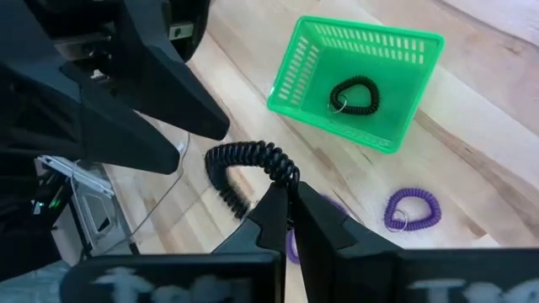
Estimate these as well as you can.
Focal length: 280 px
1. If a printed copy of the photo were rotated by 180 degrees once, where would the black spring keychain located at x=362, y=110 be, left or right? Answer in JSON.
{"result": "left"}
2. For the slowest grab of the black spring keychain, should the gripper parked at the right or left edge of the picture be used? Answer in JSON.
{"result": "left"}
